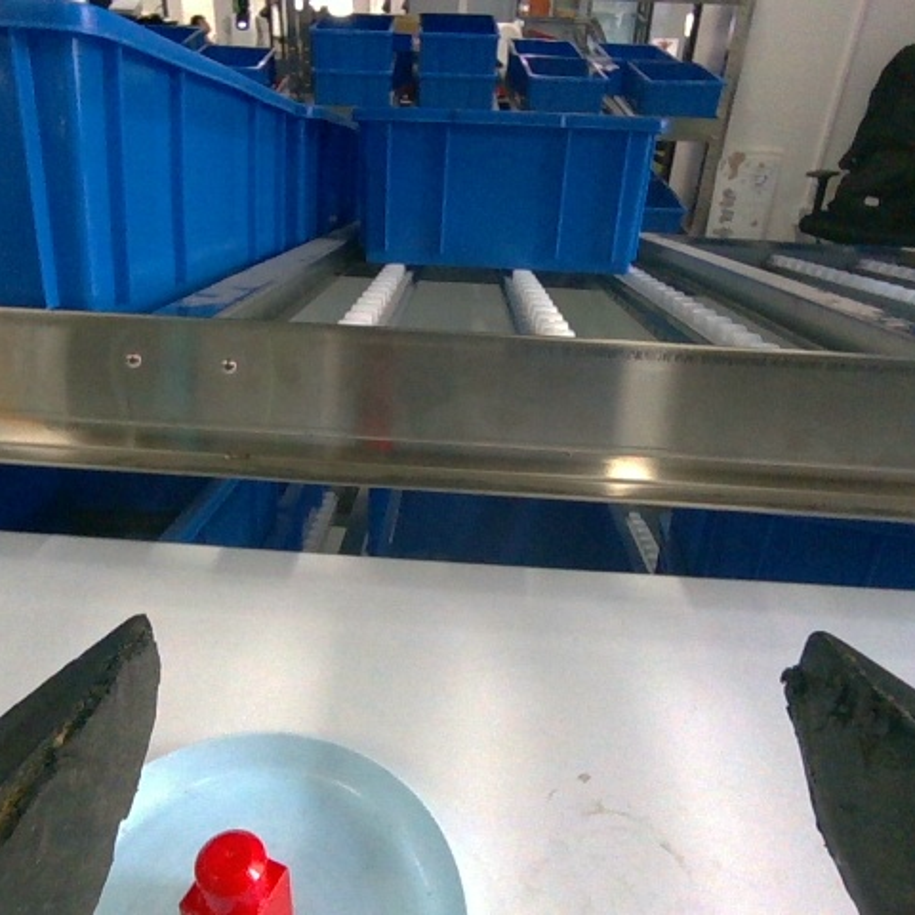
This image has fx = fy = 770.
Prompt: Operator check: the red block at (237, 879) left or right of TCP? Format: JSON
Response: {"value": "left"}

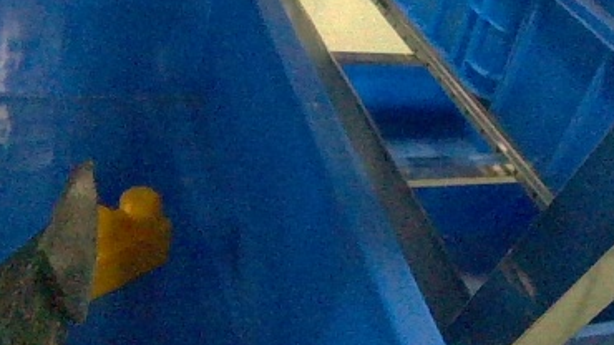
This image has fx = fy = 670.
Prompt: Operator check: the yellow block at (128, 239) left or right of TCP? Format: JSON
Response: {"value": "left"}

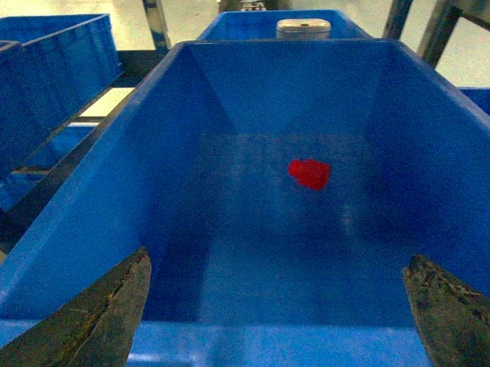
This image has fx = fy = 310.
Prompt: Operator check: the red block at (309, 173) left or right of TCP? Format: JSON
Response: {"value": "right"}

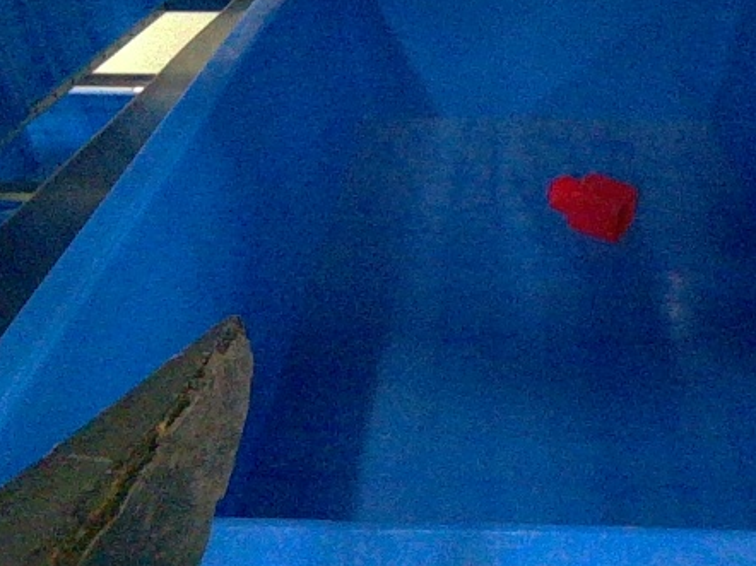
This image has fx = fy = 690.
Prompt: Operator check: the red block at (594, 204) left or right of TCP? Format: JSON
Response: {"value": "right"}

